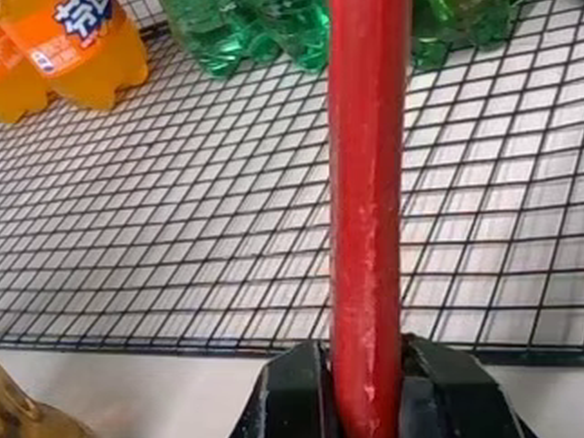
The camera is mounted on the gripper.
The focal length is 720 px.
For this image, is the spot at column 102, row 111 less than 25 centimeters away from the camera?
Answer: no
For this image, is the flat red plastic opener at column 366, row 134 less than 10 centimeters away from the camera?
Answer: yes
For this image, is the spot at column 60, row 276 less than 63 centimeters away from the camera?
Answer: yes
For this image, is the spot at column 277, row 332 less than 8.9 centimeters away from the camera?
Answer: no
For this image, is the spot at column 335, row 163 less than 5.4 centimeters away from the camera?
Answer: no
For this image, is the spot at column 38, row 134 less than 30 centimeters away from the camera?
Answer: no
